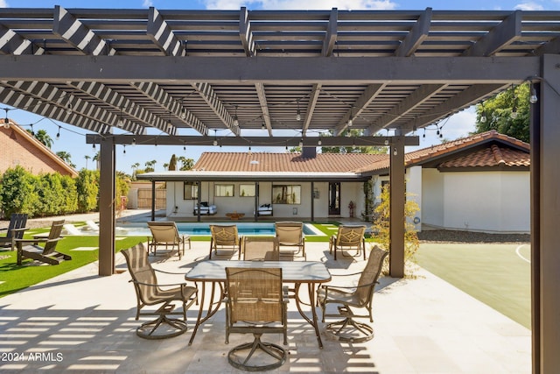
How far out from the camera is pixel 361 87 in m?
5.18

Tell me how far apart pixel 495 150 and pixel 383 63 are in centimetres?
1564

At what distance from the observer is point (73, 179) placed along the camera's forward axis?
79.0ft

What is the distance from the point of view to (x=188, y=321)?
5.07 meters

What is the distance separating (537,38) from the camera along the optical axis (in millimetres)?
3297

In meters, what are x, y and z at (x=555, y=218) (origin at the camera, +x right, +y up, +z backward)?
(2.49, -0.29, -3.14)

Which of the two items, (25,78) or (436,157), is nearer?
(25,78)

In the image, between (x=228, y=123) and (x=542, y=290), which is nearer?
(x=542, y=290)

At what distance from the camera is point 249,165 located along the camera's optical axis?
969 inches

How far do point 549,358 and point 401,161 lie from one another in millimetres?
4923

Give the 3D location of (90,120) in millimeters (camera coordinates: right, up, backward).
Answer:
(-4137, 1452, -7590)

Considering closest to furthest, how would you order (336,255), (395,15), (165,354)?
1. (395,15)
2. (165,354)
3. (336,255)

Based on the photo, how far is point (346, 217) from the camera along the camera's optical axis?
2222 centimetres

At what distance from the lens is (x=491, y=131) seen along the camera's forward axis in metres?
16.9

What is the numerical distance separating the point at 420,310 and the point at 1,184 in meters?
22.1

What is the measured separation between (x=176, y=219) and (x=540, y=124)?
19596mm

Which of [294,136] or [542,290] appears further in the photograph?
[294,136]

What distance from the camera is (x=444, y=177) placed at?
16406 millimetres

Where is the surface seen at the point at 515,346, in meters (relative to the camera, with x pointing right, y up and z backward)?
(2.91, -1.96, -4.29)

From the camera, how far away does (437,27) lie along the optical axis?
10.6 feet

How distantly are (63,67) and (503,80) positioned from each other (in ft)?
14.0

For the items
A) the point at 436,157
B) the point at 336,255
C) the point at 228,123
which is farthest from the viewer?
the point at 436,157

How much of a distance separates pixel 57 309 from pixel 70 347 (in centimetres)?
160
